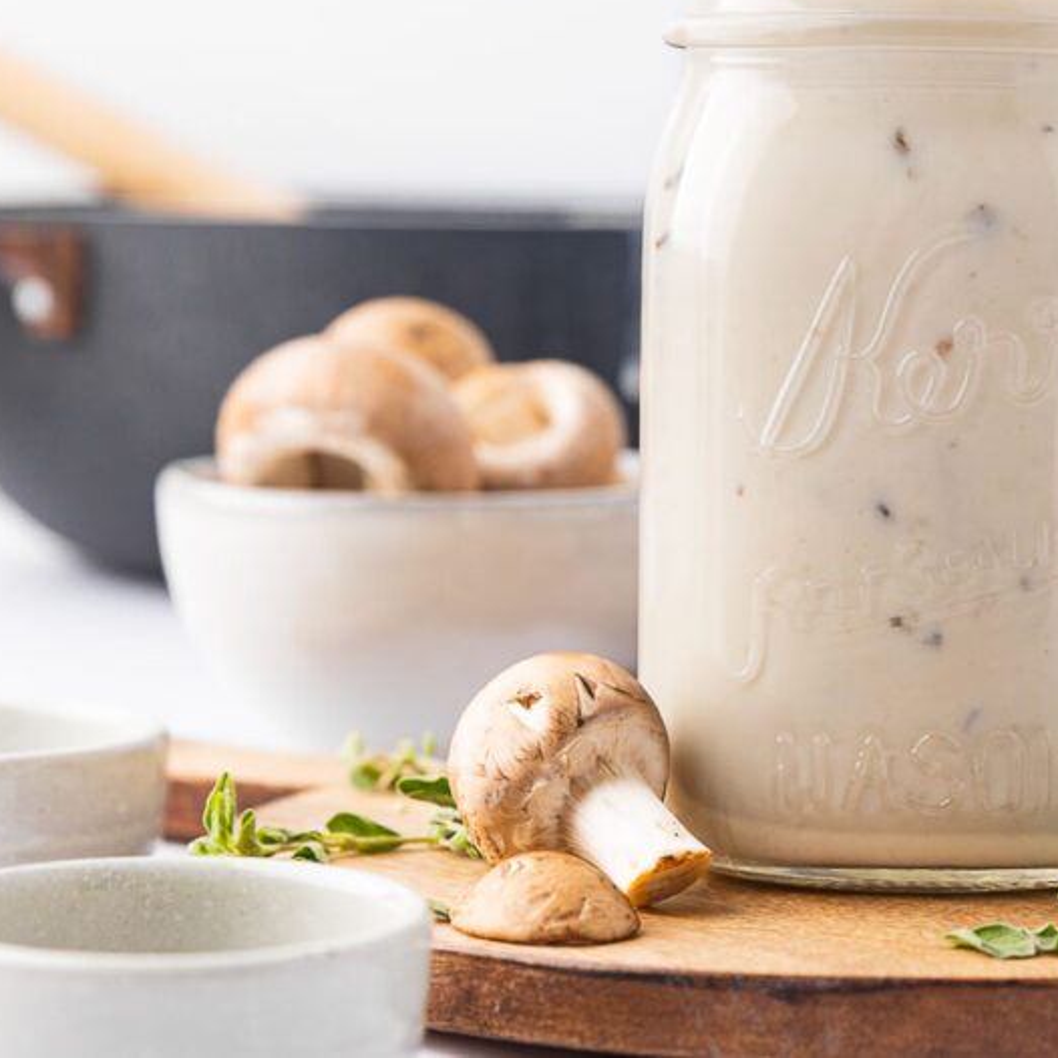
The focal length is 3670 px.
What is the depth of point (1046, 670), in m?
0.616
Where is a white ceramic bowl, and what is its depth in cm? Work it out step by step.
Location: (387, 596)
Endpoints: (175, 600), (634, 588)
Apparent size = √((634 − 175)² + (600 − 588)²) = 459 px
Real size ≈ 9.6 cm
Depth = focal length × real size ÷ apparent size = 3670 × 9.6 ÷ 459 = 76.8 cm
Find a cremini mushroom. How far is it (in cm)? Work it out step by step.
Location: (342, 423)
Endpoints: (220, 409), (469, 439)
Apparent size = √((469 − 220)² + (439 − 409)²) = 251 px
Real size ≈ 5.3 cm
Depth = focal length × real size ÷ apparent size = 3670 × 5.3 ÷ 251 = 77.5 cm
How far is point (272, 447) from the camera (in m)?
0.778
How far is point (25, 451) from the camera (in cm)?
101.4
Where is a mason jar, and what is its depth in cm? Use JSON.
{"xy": [920, 393], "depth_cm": 61.0}
